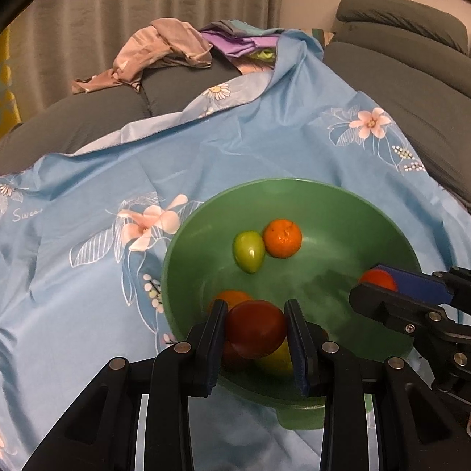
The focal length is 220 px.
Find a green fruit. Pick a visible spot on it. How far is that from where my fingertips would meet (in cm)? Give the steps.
Where the fingertips would meet: pixel (257, 306), depth ≈ 13.1 cm
Green fruit: pixel (249, 251), depth ≈ 22.5 cm
Forward = object depth − fingertip depth = 22.5 − 13.1 = 9.4 cm
Right of the fingertips ≈ -0.8 cm
Down from the fingertips ≈ -3.2 cm
Distance = √(forward² + right² + down²) = √(9.4² + (-0.8)² + (-3.2)²) = 10.0 cm
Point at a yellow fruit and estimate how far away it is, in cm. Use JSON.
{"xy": [277, 361], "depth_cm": 15.0}
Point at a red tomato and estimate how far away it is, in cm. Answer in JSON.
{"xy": [257, 328], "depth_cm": 9.8}
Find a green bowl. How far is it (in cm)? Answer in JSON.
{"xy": [331, 203], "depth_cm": 22.3}
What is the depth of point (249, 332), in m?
0.098
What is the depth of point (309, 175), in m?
0.362
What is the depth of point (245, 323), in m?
0.100
